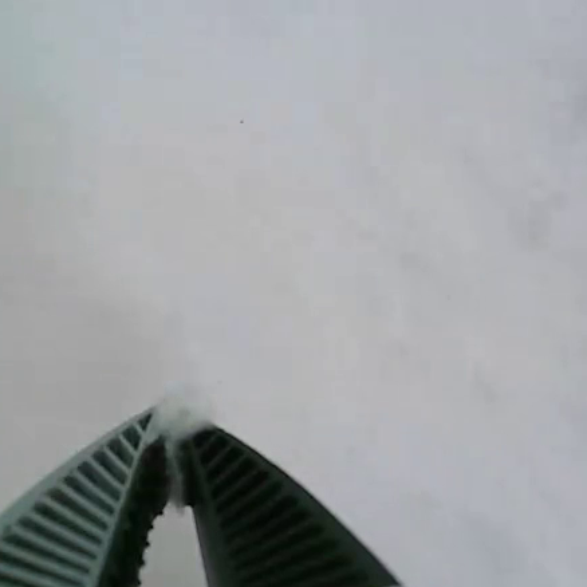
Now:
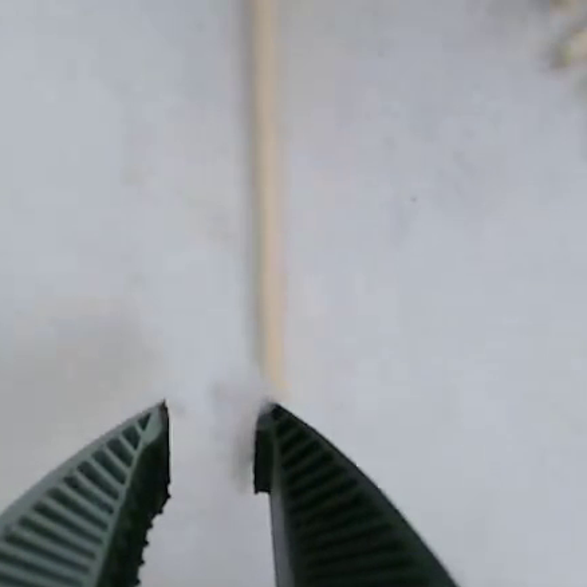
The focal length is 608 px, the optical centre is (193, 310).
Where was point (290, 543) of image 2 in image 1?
on the gripper
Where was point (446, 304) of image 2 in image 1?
out of view
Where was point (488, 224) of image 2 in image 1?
out of view
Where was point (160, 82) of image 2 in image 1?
out of view
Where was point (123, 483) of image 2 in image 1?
on the gripper
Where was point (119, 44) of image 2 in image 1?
out of view
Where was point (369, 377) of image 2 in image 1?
out of view
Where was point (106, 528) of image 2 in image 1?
on the gripper
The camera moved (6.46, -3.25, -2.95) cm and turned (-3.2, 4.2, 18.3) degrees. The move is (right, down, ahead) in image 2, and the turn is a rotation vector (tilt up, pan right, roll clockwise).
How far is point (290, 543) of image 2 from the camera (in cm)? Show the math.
Same point in image 1: it moves with the camera, so can't triangulate
Estimated depth ≈ 9.3 cm
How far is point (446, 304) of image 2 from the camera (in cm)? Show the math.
Same point in image 1: out of view, so can't triangulate
Estimated depth ≈ 15.9 cm
